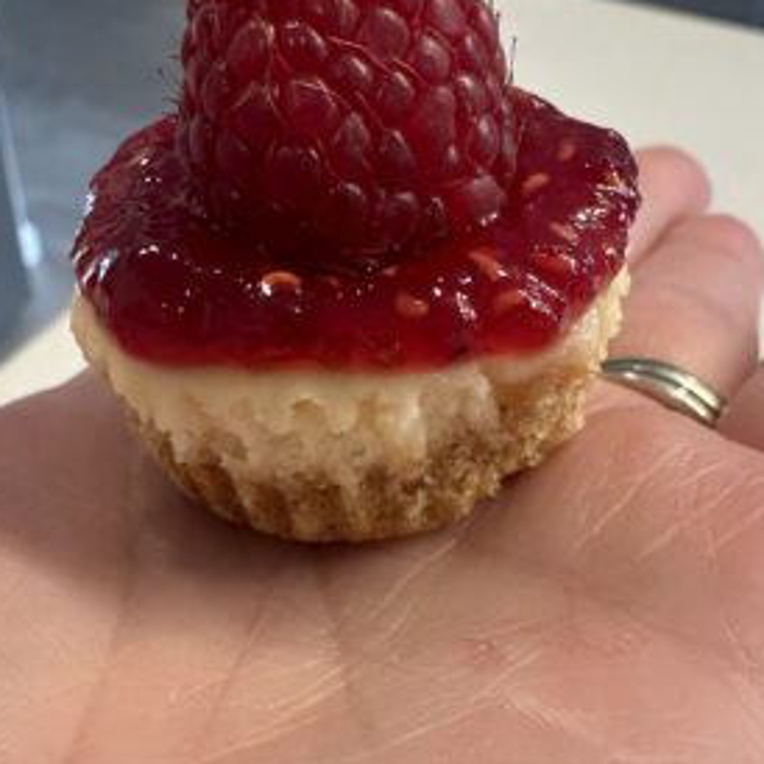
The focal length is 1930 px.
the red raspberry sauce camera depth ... 0.117 metres
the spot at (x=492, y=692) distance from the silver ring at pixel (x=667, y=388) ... 0.041 metres
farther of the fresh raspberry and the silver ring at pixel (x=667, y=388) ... the silver ring
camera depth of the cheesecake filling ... 0.119 metres
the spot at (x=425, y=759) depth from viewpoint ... 0.111 metres
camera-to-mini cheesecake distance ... 0.117 metres
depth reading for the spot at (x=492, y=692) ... 0.115 metres
